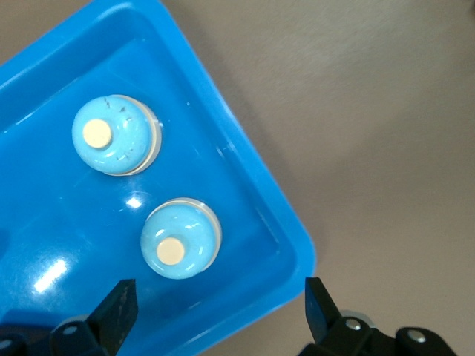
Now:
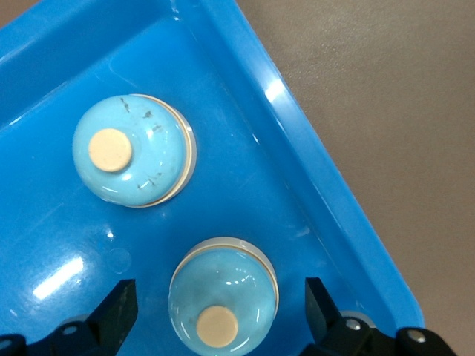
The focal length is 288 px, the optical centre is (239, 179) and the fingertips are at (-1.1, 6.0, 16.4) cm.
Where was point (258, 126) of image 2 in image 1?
[203, 118]
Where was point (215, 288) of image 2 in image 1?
[171, 228]
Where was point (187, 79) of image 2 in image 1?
[154, 83]
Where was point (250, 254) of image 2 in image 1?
[199, 208]
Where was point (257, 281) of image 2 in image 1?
[202, 225]
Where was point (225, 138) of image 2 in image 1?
[181, 126]
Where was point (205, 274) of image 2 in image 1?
[165, 219]
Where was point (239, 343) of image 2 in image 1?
[187, 265]
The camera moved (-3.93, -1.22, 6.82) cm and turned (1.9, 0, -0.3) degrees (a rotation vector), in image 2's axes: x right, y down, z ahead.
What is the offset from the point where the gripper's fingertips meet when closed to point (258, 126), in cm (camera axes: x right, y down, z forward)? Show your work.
In image 1: (203, 118)
Lens distortion: small
Without the rotation = (203, 118) rotated by (-1.9, 0, 0.3) degrees = (204, 128)
Shift in x = 204 - 258 = -54 px
Pixels from centre = 204 - 239 = -35 px
Depth = (focal length * move right - pixels from centre * move ahead) / shift = (288 * (-3.93) - (-35) * 6.82) / (-54) = (-1131.84 - (-238.7)) / (-54) = -893.14 / (-54) = 16.5 cm
Right of the camera = (x - centre x) * depth / focal length = (258 - 239) * 16.5 / 288 = 1.1 cm
Down from the camera = (y - centre y) * depth / focal length = (126 - 179) * 16.5 / 288 = -3.0 cm
Offset = (right, down, depth) - fingertips = (1.1, -3.0, 16.5) - (-1.1, 6.0, 16.4) = (2.2, -9.0, 0.1) cm
Between the fingers? no
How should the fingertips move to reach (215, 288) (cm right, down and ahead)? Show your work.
In image 1: (171, 228)
Lens distortion: small
Without the rotation = (171, 228) rotated by (-1.9, 0, 0.3) degrees = (170, 238)
Shift in y = 238 - 288 = -50 px
Pixels from centre = 238 - 179 = 59 px
Depth = (focal length * move down - pixels from centre * move ahead) / shift = (288 * (-1.22) - 59 * 6.82) / (-50) = (-351.36 - 402.38) / (-50) = -753.74 / (-50) = 15.1 cm
Right of the camera = (x - centre x) * depth / focal length = (215 - 239) * 15.1 / 288 = -1.3 cm
Down from the camera = (y - centre y) * depth / focal length = (288 - 179) * 15.1 / 288 = 5.7 cm
Offset = (right, down, depth) - fingertips = (-1.3, 5.7, 15.1) - (-1.1, 6.0, 16.4) = (-0.2, -0.3, -1.3) cm
Between the fingers? yes
